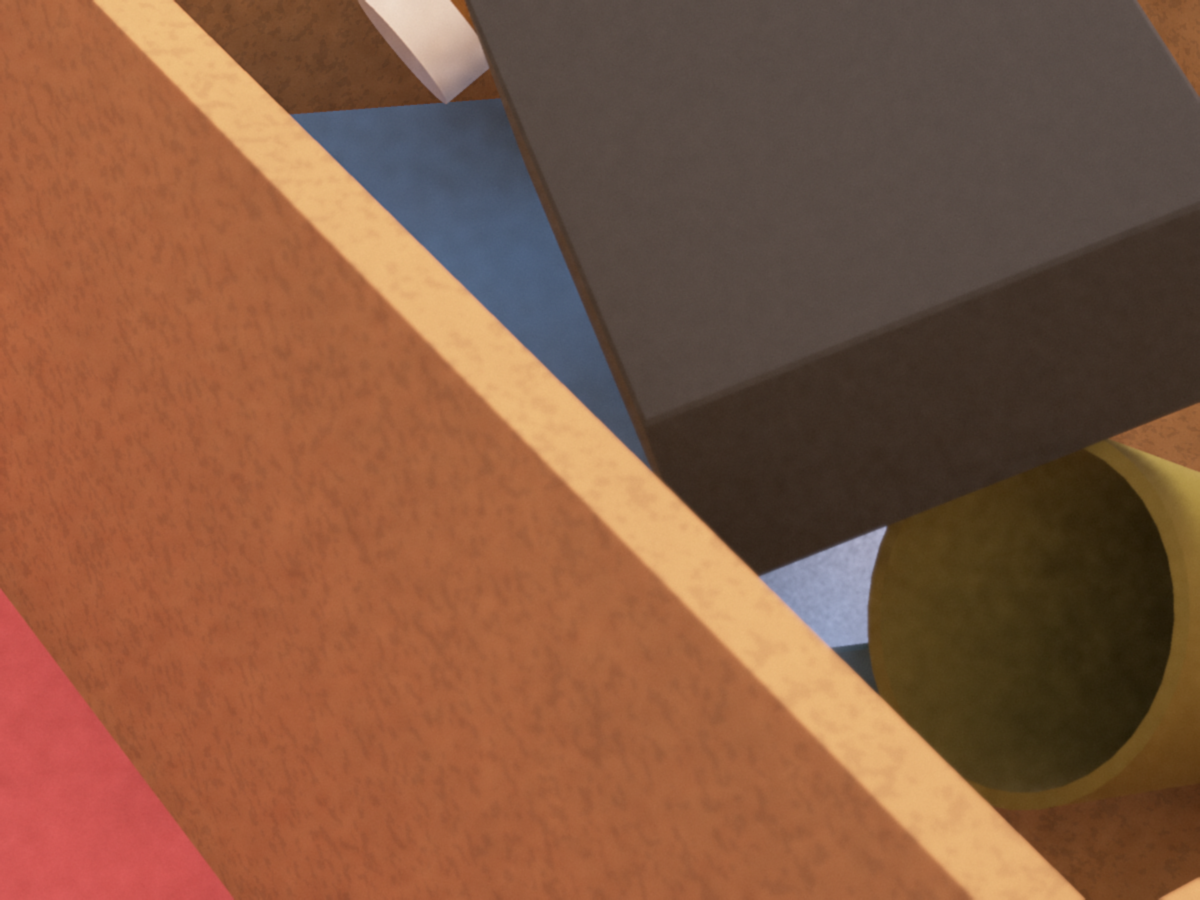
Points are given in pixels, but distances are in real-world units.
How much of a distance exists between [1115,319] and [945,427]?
0.03 metres

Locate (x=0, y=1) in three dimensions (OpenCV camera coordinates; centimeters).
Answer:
(-10.3, -7.7, 49.9)

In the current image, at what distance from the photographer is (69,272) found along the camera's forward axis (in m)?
0.51

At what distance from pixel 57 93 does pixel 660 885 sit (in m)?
0.18

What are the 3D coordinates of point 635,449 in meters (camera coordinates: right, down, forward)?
(0.007, 0.000, 0.579)

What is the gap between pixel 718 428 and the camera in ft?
1.53

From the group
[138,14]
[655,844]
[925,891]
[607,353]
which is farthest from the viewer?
[607,353]

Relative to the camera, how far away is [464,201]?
638 mm

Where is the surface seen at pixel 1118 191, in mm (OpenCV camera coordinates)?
(83, -42, 467)

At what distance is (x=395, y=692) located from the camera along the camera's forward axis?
0.45 meters

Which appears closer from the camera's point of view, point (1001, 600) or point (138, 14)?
point (138, 14)

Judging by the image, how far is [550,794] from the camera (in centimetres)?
42.0

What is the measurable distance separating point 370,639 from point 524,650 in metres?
0.05

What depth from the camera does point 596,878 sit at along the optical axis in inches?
16.40

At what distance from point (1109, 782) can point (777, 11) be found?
14.5 centimetres

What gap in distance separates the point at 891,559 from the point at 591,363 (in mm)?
95

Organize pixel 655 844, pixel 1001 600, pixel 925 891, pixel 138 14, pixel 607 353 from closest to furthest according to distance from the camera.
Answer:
1. pixel 925 891
2. pixel 655 844
3. pixel 138 14
4. pixel 607 353
5. pixel 1001 600

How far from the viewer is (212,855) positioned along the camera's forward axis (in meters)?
0.55

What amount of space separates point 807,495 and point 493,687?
0.09 meters

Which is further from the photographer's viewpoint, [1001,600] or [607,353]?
[1001,600]

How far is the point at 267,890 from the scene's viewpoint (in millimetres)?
530

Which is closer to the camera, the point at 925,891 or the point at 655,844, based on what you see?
the point at 925,891

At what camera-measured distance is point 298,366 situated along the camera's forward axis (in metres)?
0.45
